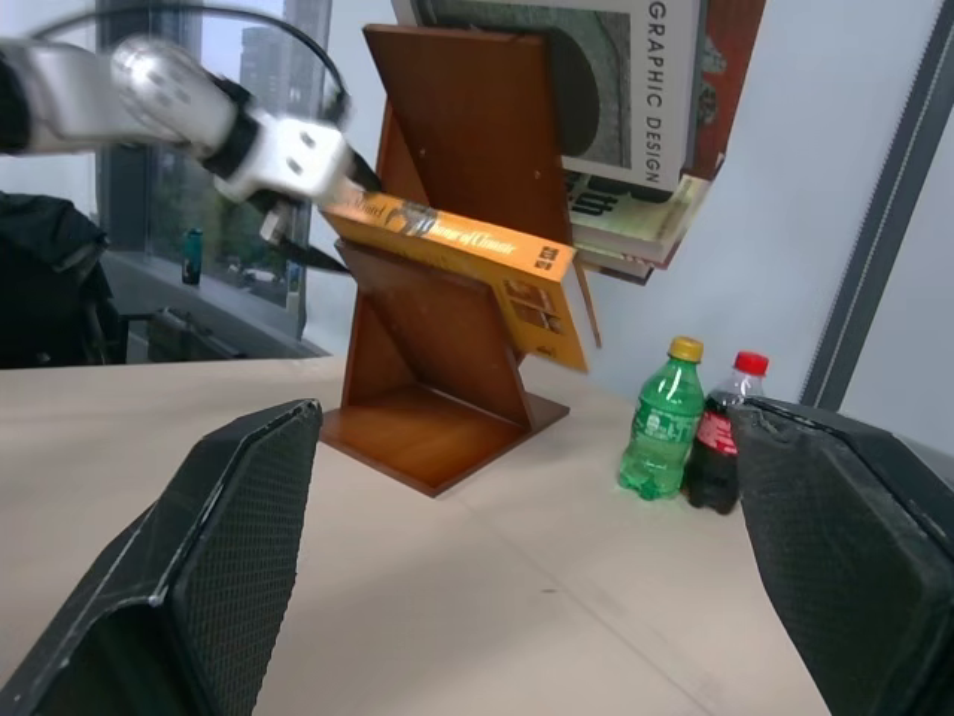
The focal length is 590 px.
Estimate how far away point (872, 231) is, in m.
0.766
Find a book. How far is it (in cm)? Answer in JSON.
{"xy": [462, 255], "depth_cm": 44.8}
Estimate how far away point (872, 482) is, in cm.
6.7
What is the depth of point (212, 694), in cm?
6.3
